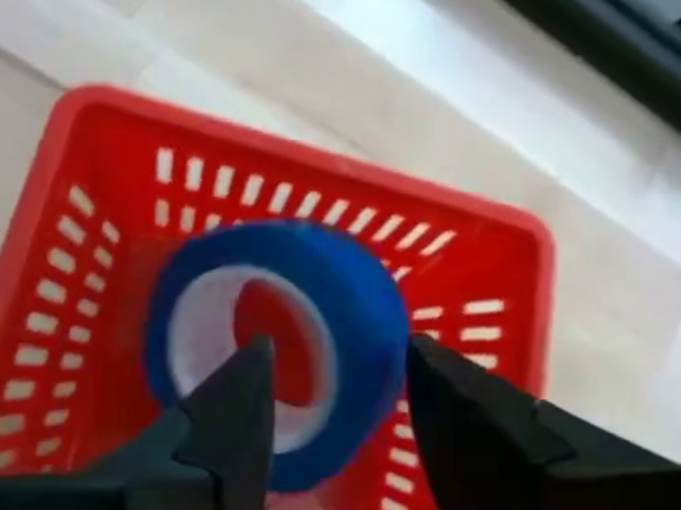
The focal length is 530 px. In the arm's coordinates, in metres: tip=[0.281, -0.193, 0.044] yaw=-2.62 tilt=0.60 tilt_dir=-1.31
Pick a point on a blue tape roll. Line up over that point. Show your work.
Blue tape roll: pixel (309, 260)
Spot straight below the gripper: (354, 366)
Gap right in the picture ≈ -0.009 m
Gap up in the picture ≈ 0.022 m
Picture right, in the arm's axes = (cos(yaw), sin(yaw)) = (cos(-2.62), sin(-2.62)) = (-0.867, -0.498)
Picture up, in the arm's axes = (-sin(yaw), cos(yaw)) = (0.498, -0.867)
Move = gap right * picture right + gap up * picture up = -0.009 * (-0.867, -0.498) + 0.022 * (0.498, -0.867) = (0.019, -0.015) m
Target = tip + move = (0.281, -0.193) + (0.019, -0.015) = (0.300, -0.208) m
Length of the move = sqrt(0.019^2 + (-0.015)^2) = 0.024 m
Already lined up (within 0.02 m)? 0.024 >= 0.02, so no
